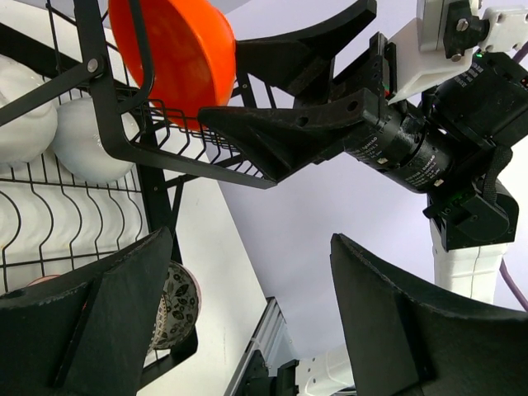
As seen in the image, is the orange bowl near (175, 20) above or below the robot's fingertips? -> Above
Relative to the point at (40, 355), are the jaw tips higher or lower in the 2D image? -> Higher
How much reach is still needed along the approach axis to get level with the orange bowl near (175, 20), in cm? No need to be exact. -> 14 centimetres
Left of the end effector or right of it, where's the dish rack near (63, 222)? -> Left
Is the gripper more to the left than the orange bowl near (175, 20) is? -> No
